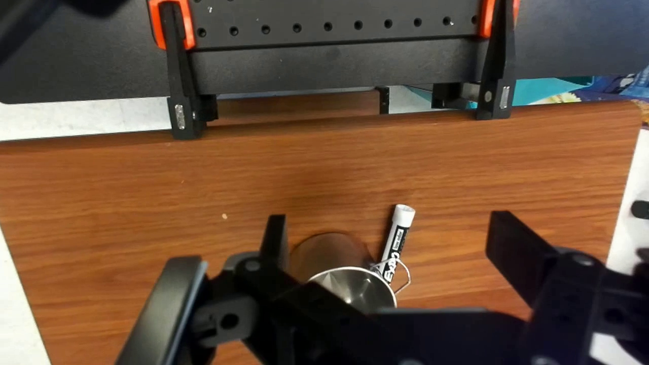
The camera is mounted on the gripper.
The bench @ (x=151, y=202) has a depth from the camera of 0.327m.
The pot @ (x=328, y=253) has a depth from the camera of 0.324m.
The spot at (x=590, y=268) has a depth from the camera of 0.104m.
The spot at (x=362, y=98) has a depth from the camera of 1.009m.
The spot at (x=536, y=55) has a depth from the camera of 0.346m.
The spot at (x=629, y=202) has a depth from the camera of 1.526m.
